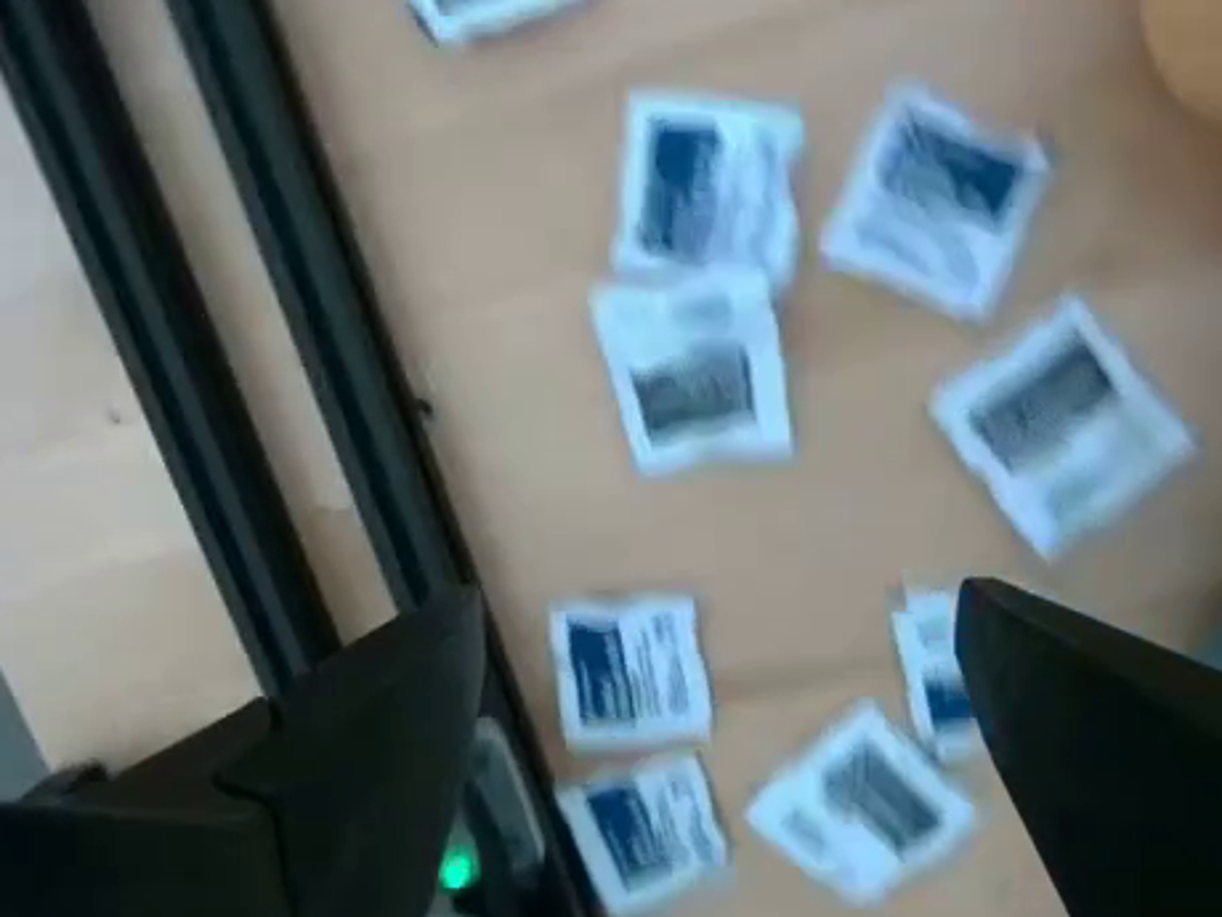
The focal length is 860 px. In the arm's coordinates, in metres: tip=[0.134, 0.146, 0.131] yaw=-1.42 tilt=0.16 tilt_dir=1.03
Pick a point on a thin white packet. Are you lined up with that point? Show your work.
Thin white packet: at (625, 639)
Where the gripper would land: (735, 408)
Offset right in the image ≈ -0.032 m
Offset up in the image ≈ -0.071 m
Image right, in the arm's axes = (cos(yaw), sin(yaw)) = (cos(-1.42), sin(-1.42)) = (0.150, -0.989)
Image up, in the arm's axes = (-sin(yaw), cos(yaw)) = (0.989, 0.150)
Move = offset right × image right + offset up × image up = -0.032 × (0.150, -0.989) + (-0.071) × (0.989, 0.150) = (-0.075, 0.021) m
Goal = tip + move = (0.134, 0.146) + (-0.075, 0.021) = (0.059, 0.167) m
Distance to move = √((-0.075)² + 0.021²) = 0.078 m
Lined up (within 0.02 m)? 0.078 ≥ 0.02, so no
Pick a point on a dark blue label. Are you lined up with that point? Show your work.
Dark blue label: at (678, 203)
Where the gripper would land: (735, 408)
Offset right in the image ≈ -0.016 m
Offset up in the image ≈ 0.056 m
Image right, in the arm's axes = (cos(yaw), sin(yaw)) = (cos(-1.42), sin(-1.42)) = (0.150, -0.989)
Image up, in the arm's axes = (-sin(yaw), cos(yaw)) = (0.989, 0.150)
Move = offset right × image right + offset up × image up = -0.016 × (0.150, -0.989) + 0.056 × (0.989, 0.150) = (0.053, 0.024) m
Goal = tip + move = (0.134, 0.146) + (0.053, 0.024) = (0.187, 0.170) m
Distance to move = √(0.053² + 0.024²) = 0.058 m
Lined up (within 0.02 m)? 0.058 ≥ 0.02, so no
